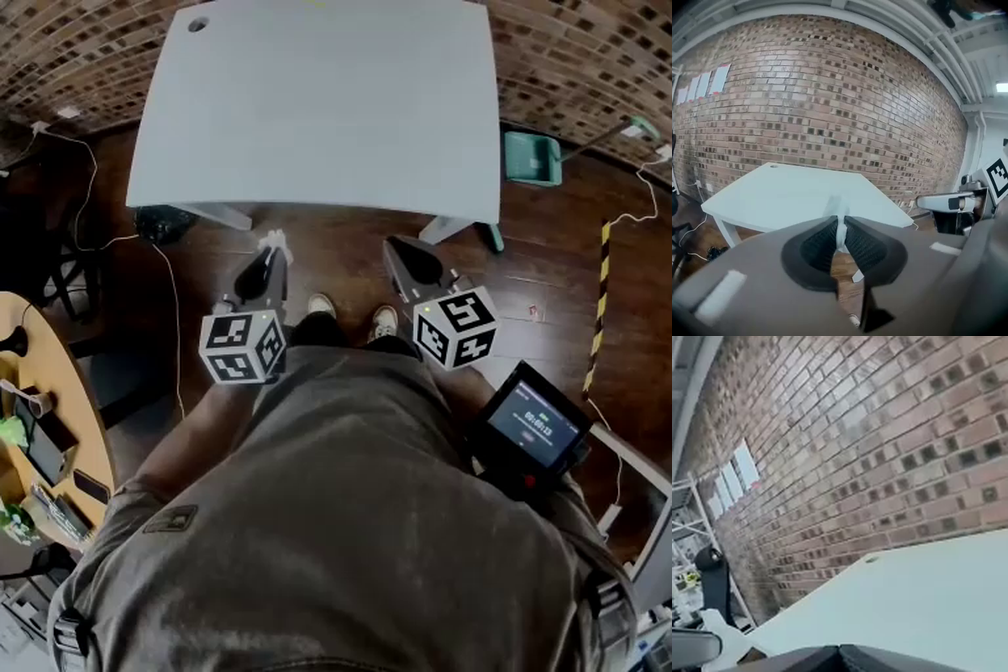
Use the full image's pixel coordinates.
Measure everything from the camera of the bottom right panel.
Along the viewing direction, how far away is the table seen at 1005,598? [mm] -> Approximately 309 millimeters.
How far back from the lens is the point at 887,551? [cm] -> Approximately 90.3 centimeters.
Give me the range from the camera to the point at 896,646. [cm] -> Approximately 31.6 centimeters.
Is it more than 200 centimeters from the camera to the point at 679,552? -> Yes.
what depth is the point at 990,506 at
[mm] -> Approximately 630 millimeters.
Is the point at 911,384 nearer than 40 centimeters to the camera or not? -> No.
